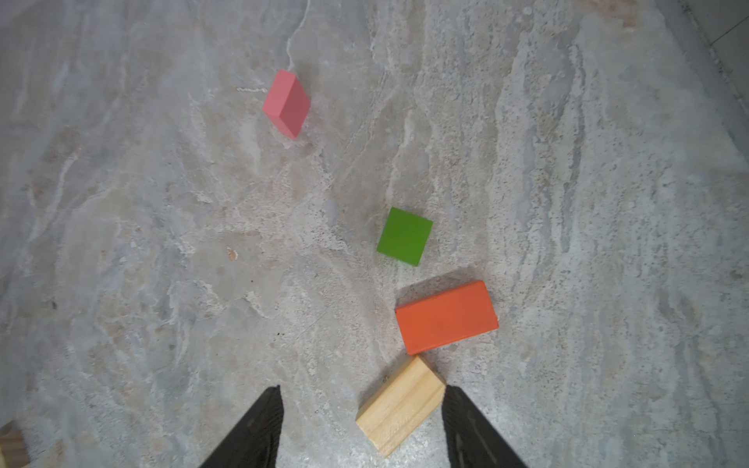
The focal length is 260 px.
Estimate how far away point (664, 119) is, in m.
0.17
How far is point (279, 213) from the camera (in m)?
0.21
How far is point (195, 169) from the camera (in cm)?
22.2
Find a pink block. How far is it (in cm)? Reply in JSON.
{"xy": [287, 101], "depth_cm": 18.1}
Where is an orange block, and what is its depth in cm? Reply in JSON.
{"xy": [453, 316], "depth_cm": 17.0}
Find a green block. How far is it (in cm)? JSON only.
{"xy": [407, 229], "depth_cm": 17.8}
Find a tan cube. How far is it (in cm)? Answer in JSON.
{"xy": [409, 397], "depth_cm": 17.3}
